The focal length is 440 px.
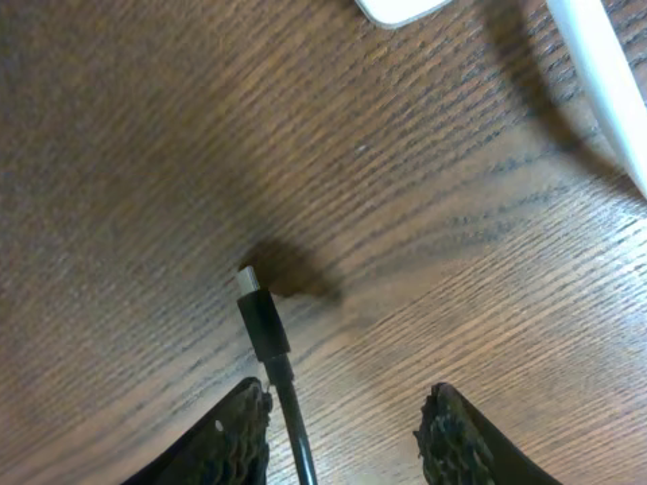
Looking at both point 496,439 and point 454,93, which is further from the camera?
point 454,93

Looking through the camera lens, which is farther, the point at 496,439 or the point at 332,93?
the point at 332,93

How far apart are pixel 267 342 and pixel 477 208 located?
0.214 feet

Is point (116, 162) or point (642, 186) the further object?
point (116, 162)

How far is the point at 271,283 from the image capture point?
0.13 m

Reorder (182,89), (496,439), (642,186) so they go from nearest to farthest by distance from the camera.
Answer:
1. (496,439)
2. (642,186)
3. (182,89)

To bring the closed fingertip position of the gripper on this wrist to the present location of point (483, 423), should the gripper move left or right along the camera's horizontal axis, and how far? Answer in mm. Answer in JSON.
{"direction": "right", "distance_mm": 21}

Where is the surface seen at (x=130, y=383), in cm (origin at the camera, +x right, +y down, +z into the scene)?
(-6.3, 4.6, 14.7)

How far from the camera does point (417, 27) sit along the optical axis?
96 mm

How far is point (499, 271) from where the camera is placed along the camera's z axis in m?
0.12

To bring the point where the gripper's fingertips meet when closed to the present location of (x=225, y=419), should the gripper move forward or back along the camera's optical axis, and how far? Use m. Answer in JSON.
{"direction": "back", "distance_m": 0.022}

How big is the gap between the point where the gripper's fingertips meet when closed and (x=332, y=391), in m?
0.04

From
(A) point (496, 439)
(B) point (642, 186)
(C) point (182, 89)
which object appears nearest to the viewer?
(A) point (496, 439)

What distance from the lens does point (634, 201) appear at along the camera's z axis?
0.10m

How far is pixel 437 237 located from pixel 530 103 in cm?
3.9

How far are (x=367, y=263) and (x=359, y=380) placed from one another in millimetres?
40

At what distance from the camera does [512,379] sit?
0.421 ft

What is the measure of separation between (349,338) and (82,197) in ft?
0.28

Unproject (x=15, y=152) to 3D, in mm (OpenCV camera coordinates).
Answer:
(-81, -24, 120)

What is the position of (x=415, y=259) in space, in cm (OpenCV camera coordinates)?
(2.5, 0.5, 11.7)

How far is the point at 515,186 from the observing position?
106 mm

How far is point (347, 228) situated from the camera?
116 mm

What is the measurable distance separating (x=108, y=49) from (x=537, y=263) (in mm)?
120

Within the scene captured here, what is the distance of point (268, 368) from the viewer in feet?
0.39

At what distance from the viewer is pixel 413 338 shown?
127 millimetres

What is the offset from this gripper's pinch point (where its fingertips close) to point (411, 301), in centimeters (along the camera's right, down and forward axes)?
(1.9, -1.8, 2.8)
